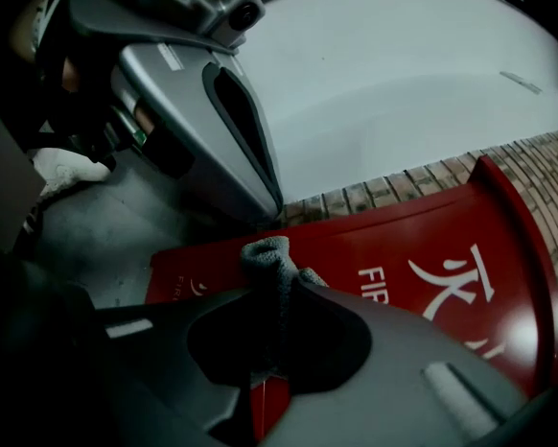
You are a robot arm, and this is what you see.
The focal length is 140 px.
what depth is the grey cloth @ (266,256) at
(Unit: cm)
10.9cm

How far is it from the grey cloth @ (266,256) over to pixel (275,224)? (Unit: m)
0.318m

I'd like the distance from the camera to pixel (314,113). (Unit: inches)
12.5in

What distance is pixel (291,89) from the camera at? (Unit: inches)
11.6in

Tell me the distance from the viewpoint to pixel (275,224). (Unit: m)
0.427m

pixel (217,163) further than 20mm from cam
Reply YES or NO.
YES

